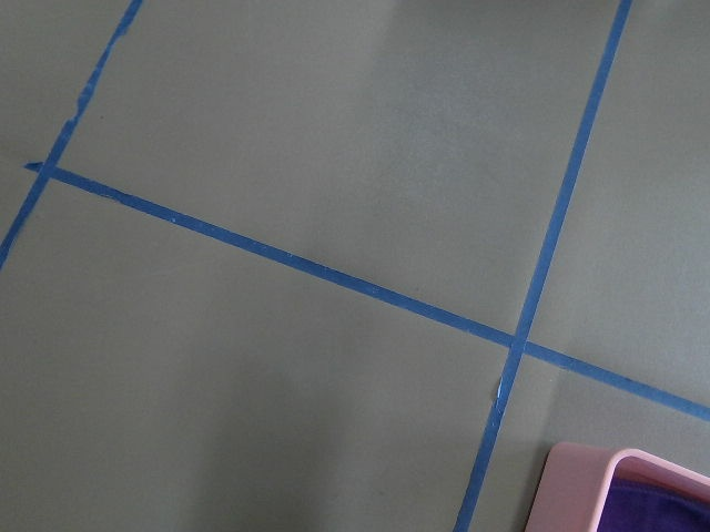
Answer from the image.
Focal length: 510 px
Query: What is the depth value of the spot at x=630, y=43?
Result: Approximately 44.5 cm
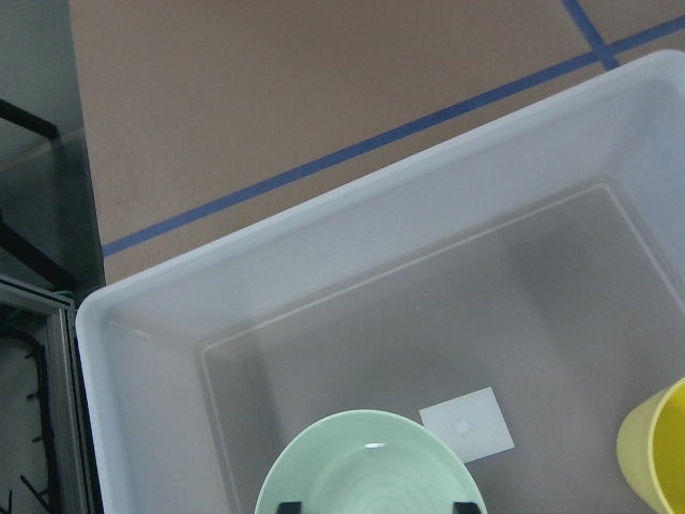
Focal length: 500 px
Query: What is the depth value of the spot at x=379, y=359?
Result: Approximately 31.8 cm
